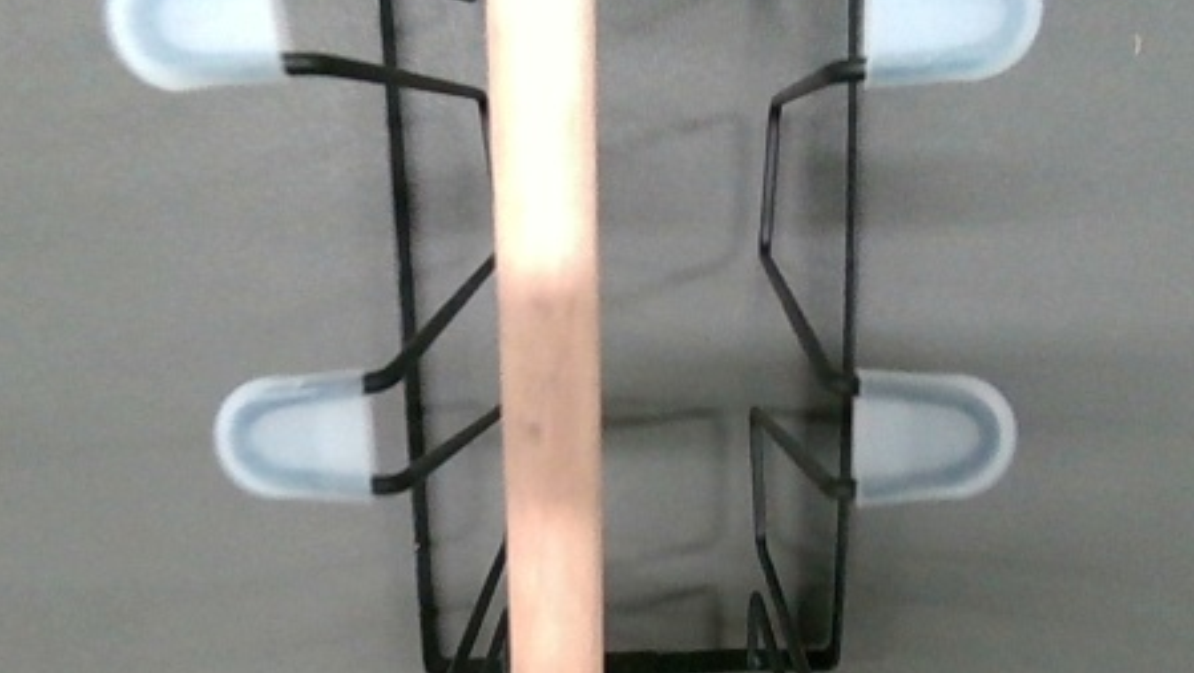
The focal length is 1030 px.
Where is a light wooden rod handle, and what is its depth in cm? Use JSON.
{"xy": [546, 426], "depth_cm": 13.4}
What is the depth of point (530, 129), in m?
0.125
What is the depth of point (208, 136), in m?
0.300
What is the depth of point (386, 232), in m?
0.304
